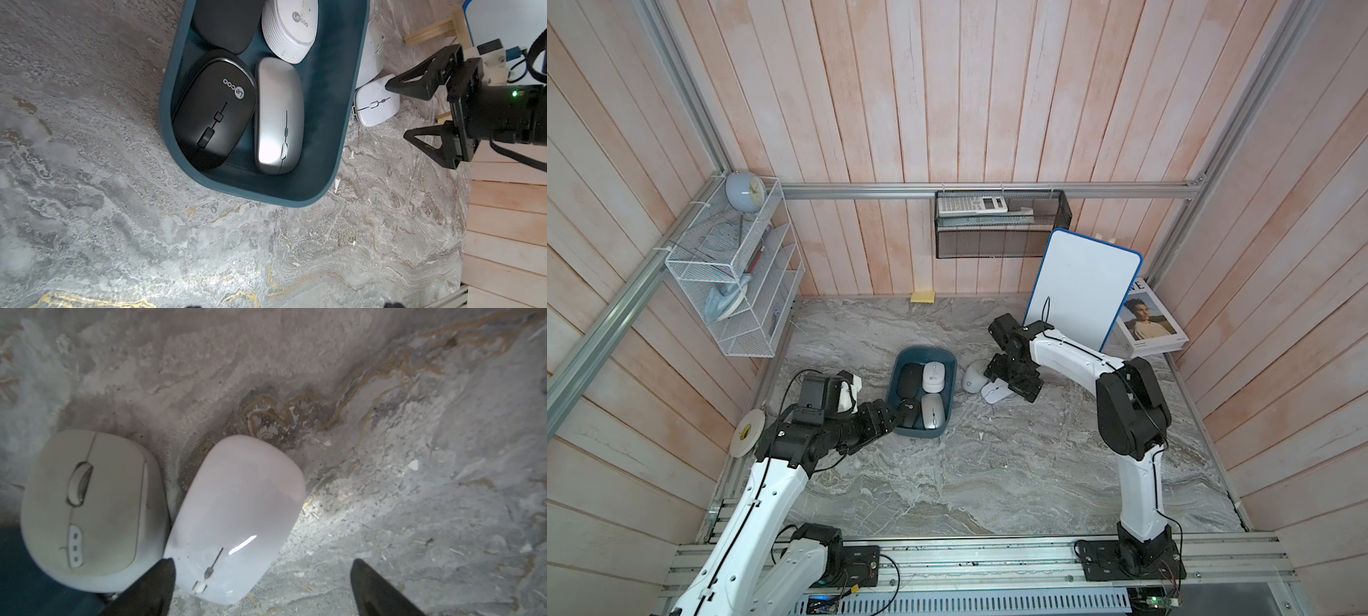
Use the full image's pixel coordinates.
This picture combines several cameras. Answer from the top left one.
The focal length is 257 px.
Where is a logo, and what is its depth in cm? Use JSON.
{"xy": [239, 92], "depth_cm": 21.4}
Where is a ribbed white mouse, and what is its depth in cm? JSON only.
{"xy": [289, 9], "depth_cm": 24.1}
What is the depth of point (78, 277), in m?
0.182
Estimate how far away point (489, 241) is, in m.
0.690
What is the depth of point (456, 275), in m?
0.641
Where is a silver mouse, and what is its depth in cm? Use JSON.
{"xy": [278, 116], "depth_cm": 24.7}
